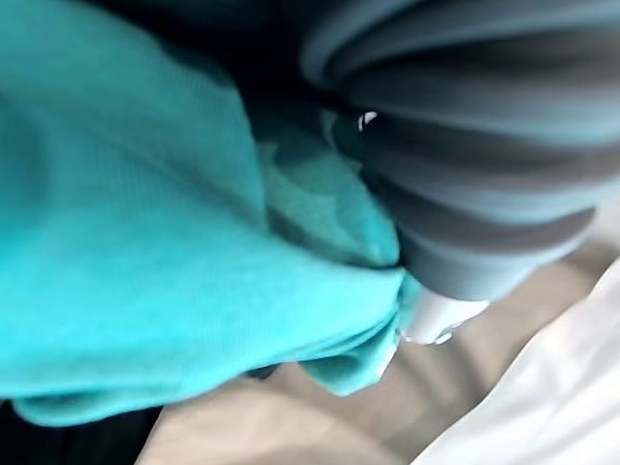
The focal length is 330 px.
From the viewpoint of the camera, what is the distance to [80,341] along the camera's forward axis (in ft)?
0.199

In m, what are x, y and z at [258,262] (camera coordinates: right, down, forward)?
(-0.011, 0.007, 0.071)

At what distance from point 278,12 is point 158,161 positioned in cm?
4.3

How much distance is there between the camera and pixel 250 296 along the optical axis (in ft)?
0.238

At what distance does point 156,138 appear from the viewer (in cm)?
6.5

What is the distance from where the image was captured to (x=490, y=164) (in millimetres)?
71

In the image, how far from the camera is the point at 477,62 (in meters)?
0.067

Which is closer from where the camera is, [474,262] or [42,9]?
[42,9]

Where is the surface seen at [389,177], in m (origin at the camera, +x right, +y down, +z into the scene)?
(0.019, -0.013, 0.080)

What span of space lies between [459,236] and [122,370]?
8.2 centimetres

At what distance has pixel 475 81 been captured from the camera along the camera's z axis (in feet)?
0.219

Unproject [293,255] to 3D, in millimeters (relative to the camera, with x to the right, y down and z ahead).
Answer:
(-4, 5, 75)

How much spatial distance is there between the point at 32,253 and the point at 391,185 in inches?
2.91

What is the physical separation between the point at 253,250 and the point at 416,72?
52mm

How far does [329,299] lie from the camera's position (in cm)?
8.1

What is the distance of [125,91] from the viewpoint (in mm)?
62

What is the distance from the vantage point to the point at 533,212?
72 mm

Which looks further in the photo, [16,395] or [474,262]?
[474,262]

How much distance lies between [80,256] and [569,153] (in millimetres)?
93
